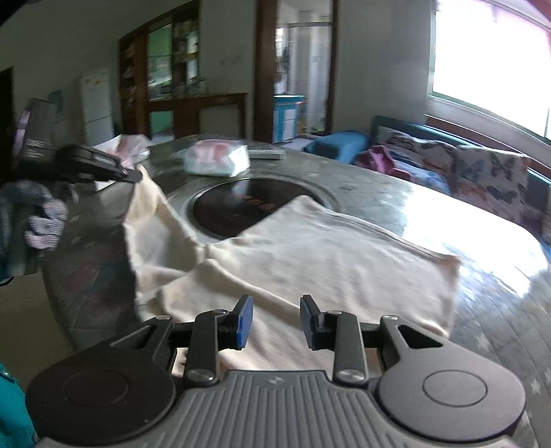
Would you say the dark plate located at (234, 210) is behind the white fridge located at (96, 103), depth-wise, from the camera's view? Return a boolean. False
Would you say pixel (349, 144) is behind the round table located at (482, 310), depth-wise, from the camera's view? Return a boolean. True
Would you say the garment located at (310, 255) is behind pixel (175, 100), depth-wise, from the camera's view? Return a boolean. False
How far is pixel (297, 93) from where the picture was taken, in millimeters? 3900 mm.
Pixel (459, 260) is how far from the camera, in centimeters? 28.8 cm.
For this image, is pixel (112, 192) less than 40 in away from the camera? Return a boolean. True
